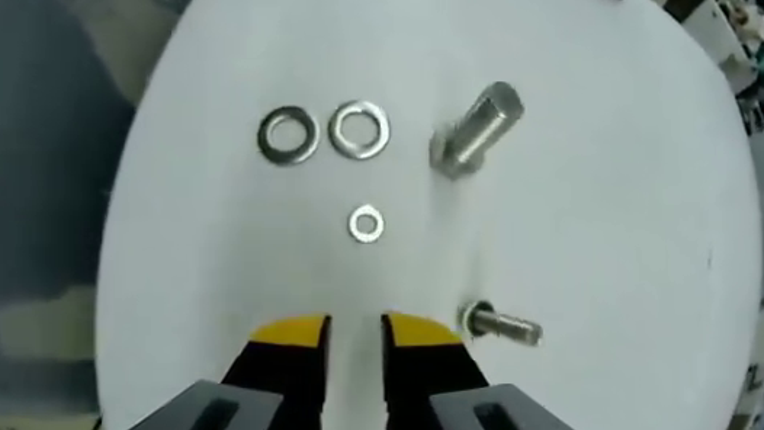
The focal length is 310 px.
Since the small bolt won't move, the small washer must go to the right in the image to meet it.
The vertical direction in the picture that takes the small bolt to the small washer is up.
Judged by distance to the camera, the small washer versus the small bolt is farther.
